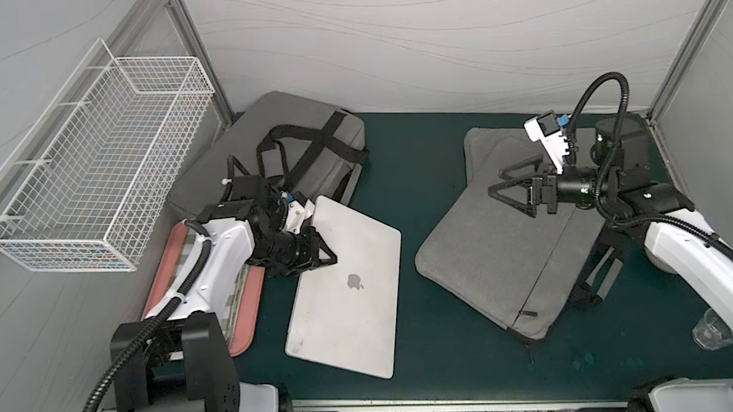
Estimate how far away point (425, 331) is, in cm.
89.1
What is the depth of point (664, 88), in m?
1.195
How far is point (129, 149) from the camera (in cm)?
74.3
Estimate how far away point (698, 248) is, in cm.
51.9
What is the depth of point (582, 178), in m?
0.669
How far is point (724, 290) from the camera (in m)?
0.483
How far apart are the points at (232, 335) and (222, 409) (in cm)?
46.8
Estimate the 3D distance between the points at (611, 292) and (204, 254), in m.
0.761
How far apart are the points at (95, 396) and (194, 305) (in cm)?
10.5
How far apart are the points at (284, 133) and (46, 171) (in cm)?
52.0
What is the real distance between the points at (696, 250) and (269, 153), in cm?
88.8
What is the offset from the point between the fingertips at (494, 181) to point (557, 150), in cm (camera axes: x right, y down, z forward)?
8.6, -5.1, -5.8
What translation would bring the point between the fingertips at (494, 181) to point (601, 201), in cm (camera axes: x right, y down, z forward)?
13.0, 2.0, -11.3
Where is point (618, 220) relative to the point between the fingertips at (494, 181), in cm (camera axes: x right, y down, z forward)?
14.4, 4.4, -13.6
